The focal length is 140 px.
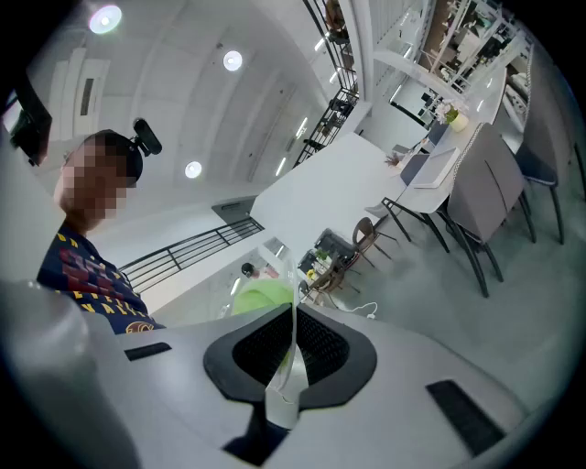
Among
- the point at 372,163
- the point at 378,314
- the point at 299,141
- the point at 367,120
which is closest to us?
the point at 378,314

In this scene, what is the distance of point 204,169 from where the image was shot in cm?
374.1

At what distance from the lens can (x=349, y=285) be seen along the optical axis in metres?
2.311

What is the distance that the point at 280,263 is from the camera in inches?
150.44

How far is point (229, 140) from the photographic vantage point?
12.068 feet

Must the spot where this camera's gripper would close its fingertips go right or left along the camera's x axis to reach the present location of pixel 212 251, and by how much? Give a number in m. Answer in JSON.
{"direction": "left", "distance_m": 2.050}

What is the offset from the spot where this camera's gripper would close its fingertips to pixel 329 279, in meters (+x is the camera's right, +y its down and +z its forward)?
(0.594, 0.638, 2.094)

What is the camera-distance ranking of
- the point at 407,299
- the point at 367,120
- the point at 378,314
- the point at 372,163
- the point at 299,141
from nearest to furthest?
the point at 407,299, the point at 378,314, the point at 372,163, the point at 367,120, the point at 299,141

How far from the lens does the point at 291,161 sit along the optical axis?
17.879 ft

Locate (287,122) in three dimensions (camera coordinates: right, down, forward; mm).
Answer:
(-235, -4688, 4612)

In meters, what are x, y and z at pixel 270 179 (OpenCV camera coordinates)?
(-1.117, -2.804, 6.297)

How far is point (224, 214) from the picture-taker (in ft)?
14.559

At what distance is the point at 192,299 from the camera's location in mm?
2225

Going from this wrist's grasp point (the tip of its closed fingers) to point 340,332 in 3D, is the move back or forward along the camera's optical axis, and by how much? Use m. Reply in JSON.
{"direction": "back", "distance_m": 0.044}

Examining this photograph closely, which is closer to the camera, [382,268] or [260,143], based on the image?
[382,268]

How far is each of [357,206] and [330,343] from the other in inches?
134.98

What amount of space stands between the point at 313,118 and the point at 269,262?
19.225ft

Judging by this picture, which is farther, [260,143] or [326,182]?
[260,143]

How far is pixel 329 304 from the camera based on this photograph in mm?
2219

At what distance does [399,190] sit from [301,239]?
9.028 ft

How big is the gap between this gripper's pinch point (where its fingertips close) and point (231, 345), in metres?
0.059

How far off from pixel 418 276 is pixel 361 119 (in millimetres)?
4980

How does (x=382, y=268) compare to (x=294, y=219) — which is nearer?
(x=382, y=268)

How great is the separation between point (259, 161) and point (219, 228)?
355.4 cm

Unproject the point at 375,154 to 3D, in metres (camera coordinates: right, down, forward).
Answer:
(1.902, -1.947, 2.636)

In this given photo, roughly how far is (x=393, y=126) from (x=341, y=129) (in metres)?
1.988

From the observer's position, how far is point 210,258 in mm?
2922
